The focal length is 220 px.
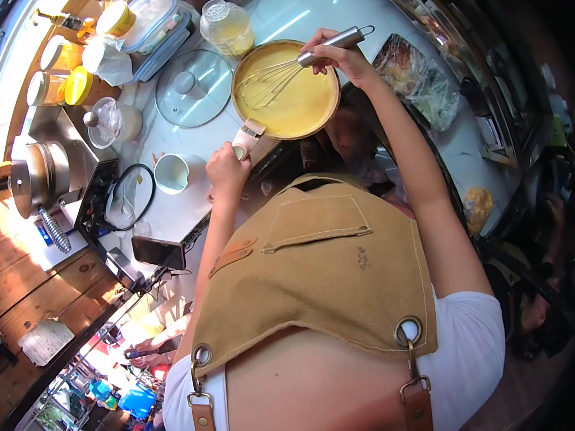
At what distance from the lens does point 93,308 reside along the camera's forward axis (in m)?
0.39

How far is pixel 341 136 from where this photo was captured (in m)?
0.81

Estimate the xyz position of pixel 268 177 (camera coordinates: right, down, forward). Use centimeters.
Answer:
(-10.7, -21.7, 126.1)

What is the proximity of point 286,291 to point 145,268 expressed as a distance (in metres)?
0.56

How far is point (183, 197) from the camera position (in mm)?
478

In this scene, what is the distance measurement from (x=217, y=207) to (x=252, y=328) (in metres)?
0.27

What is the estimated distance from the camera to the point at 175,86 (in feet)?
1.26

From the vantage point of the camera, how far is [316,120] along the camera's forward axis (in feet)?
1.36

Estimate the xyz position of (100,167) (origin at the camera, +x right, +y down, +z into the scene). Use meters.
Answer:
(-0.442, -0.117, 0.380)

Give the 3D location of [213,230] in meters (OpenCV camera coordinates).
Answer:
(-0.136, 0.028, 0.392)

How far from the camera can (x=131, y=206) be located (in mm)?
490

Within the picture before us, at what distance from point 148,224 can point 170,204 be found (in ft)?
0.34

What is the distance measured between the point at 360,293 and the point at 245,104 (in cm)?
39.8

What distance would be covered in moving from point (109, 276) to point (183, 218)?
34.8 cm

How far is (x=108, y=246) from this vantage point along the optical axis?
526 millimetres

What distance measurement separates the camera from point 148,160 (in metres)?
0.46

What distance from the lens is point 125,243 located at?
0.52 meters
